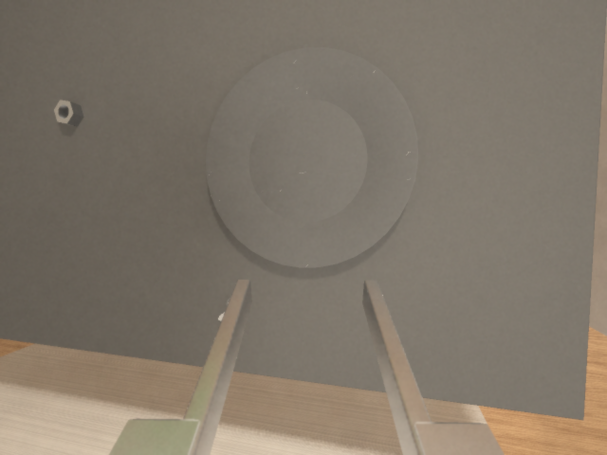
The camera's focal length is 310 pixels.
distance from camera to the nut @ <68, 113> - 47.4 centimetres
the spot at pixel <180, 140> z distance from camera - 43.2 centimetres
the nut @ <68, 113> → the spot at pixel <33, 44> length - 12.9 centimetres
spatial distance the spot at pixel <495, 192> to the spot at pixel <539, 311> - 13.7 centimetres
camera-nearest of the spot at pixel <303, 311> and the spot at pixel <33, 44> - The spot at pixel <303, 311>
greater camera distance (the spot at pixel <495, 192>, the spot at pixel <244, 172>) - The spot at pixel <244, 172>
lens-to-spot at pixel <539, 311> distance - 33.7 centimetres
